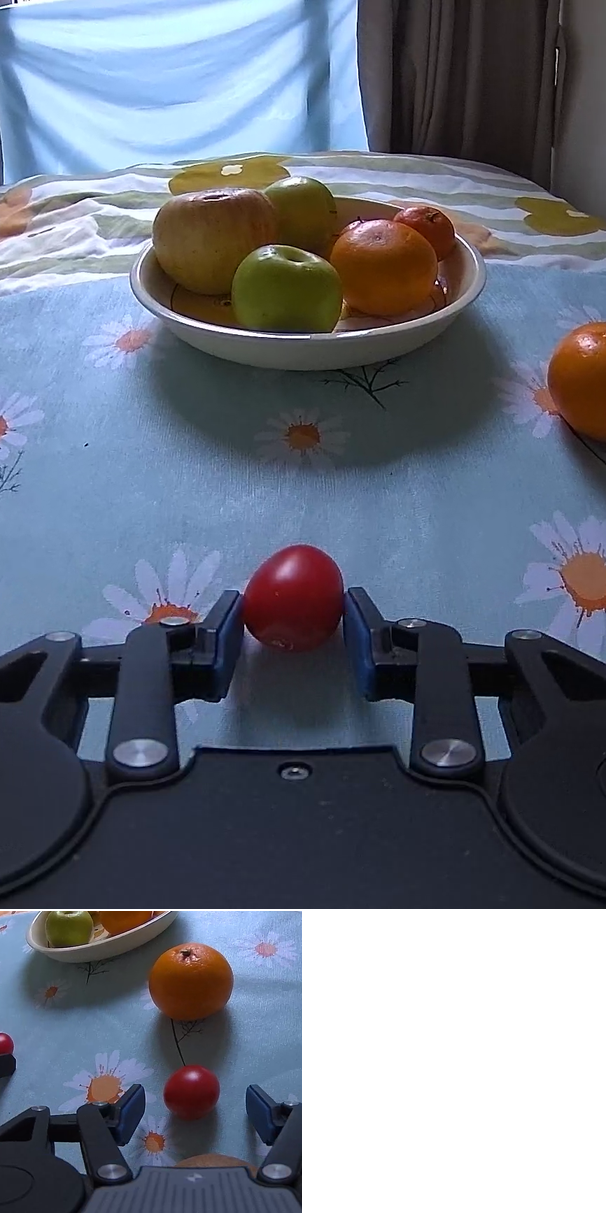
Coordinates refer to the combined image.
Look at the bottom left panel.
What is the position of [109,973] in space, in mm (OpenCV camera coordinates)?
(-42, -86, 264)

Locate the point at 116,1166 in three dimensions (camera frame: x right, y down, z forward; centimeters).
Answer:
(-0.9, 2.6, 6.6)

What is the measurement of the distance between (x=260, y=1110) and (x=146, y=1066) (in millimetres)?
103

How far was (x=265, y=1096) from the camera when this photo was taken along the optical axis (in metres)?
0.115

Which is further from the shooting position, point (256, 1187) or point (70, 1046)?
point (70, 1046)

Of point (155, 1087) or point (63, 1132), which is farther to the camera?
point (155, 1087)

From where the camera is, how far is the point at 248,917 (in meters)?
0.272

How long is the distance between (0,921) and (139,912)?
354 mm

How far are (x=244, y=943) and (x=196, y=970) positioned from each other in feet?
0.364

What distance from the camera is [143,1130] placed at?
17.5cm

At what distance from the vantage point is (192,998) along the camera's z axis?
0.182 metres

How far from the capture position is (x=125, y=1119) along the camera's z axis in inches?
4.31

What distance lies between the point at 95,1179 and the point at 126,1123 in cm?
4.8

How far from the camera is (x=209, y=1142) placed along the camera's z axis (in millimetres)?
162

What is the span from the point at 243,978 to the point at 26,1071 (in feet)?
0.664

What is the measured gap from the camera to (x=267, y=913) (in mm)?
270

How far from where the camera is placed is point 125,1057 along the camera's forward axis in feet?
0.683

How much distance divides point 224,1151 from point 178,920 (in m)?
0.255

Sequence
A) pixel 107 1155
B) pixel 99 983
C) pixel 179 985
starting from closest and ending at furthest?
pixel 107 1155 → pixel 179 985 → pixel 99 983

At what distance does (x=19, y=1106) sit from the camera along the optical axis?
20.5cm

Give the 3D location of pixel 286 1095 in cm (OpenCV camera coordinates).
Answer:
(8.5, 2.3, 16.4)

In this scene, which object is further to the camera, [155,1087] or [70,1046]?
[70,1046]

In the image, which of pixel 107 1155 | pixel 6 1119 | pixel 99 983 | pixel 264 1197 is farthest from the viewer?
pixel 99 983
